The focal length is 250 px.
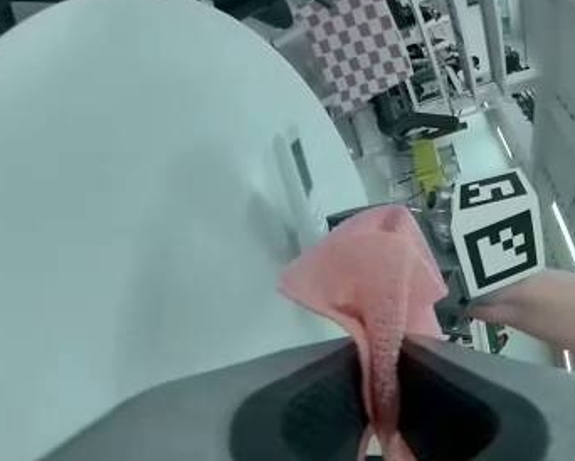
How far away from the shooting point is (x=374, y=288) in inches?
3.63

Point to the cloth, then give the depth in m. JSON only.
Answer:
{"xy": [372, 285], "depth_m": 0.093}

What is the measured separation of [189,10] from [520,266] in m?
0.353

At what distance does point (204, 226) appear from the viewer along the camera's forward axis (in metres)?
0.194

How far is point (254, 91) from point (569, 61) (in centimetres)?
423.9

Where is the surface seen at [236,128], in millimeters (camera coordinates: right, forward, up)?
(-50, 232, 91)

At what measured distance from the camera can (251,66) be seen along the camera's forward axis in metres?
0.257

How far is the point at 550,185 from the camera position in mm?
2980

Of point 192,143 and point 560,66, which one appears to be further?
point 560,66

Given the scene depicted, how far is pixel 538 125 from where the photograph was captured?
2.687 meters

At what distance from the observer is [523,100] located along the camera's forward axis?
2.913m

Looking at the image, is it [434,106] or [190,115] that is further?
[434,106]

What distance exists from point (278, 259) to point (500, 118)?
5315 mm

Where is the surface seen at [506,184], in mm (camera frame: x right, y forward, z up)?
(162, 141, 35)

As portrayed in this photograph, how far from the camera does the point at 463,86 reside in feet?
9.324

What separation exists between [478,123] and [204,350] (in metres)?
5.346

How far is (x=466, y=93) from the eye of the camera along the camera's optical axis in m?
2.879
